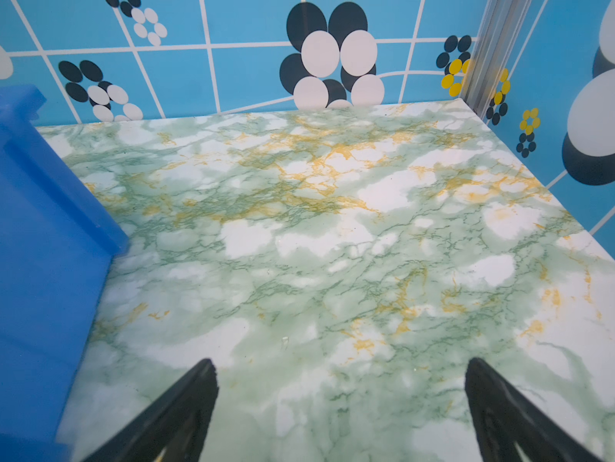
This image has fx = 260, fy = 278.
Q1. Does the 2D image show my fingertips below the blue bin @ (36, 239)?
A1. yes

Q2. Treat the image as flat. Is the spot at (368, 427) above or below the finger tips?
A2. below

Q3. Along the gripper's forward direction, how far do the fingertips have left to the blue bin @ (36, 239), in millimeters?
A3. 66 millimeters

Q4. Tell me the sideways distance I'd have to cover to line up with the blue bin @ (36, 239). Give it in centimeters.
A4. left 16.4 centimeters

